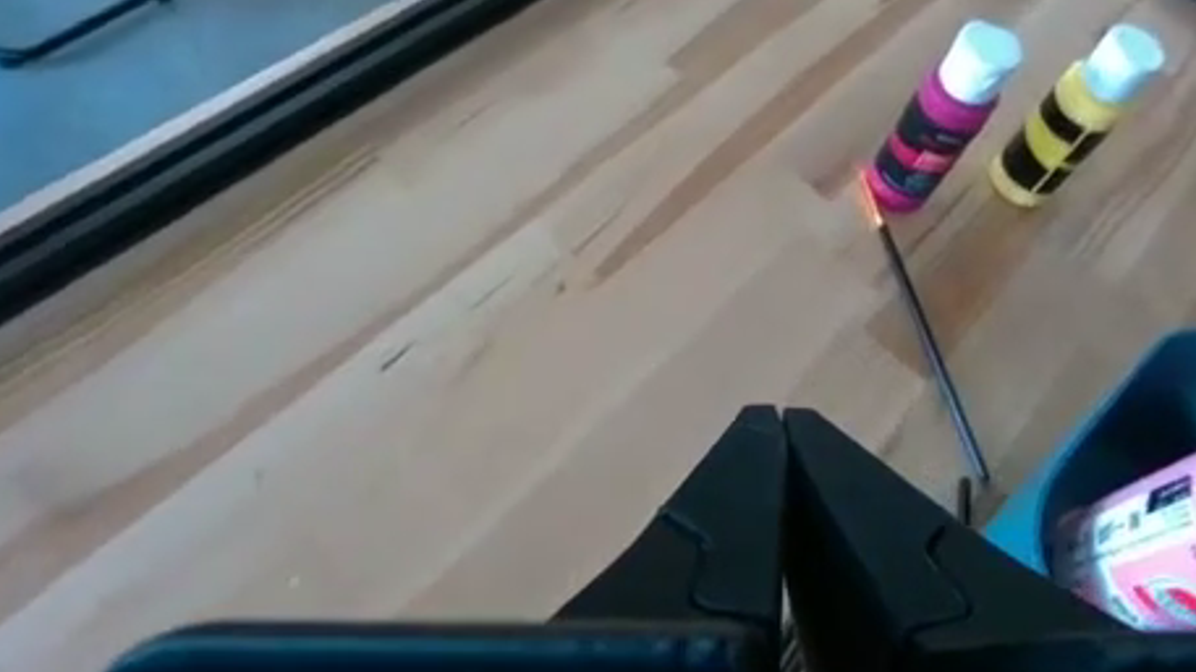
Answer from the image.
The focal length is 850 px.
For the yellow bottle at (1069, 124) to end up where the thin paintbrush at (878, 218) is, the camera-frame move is 0.083 m left, 0.041 m down and 0.025 m forward.
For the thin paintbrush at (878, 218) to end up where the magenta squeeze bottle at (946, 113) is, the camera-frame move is 0.019 m right, 0.039 m up and 0.051 m back.
